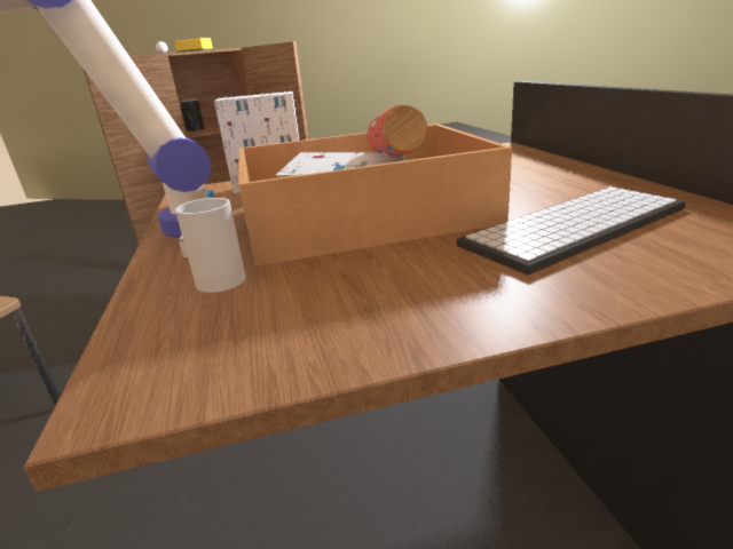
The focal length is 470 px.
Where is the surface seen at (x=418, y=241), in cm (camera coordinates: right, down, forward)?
(7.9, -4.9, 70.9)

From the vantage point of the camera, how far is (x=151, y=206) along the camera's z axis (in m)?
1.81

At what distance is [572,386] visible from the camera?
1.26m

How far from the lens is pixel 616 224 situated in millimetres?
666

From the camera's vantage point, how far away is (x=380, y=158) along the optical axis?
0.82 m

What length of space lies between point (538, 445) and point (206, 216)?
49.24 inches

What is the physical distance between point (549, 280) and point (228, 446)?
4.197 ft

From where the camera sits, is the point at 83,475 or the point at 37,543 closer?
the point at 83,475

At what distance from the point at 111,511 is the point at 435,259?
4.145 feet

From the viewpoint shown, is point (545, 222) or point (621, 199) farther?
point (621, 199)

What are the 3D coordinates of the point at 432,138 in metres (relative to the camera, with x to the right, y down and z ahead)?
(0.136, -0.280, 0.964)

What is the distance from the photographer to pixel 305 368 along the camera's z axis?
44.4cm

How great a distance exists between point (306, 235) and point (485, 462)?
1020 mm

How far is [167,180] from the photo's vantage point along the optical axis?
2.527ft

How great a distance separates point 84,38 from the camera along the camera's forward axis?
0.67m

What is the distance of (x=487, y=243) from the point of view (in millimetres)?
640

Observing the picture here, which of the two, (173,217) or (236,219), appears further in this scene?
(236,219)
